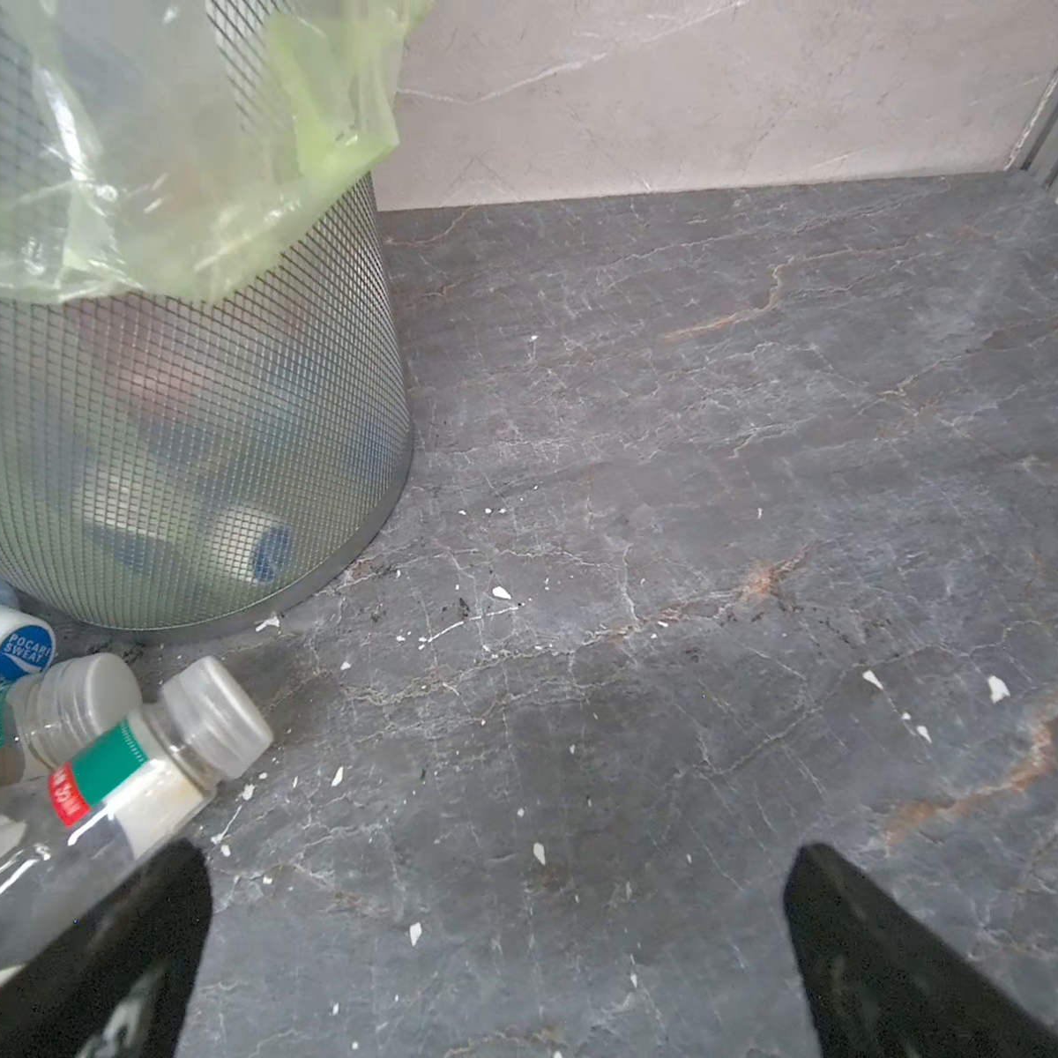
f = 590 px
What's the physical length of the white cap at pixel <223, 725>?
4.2 cm
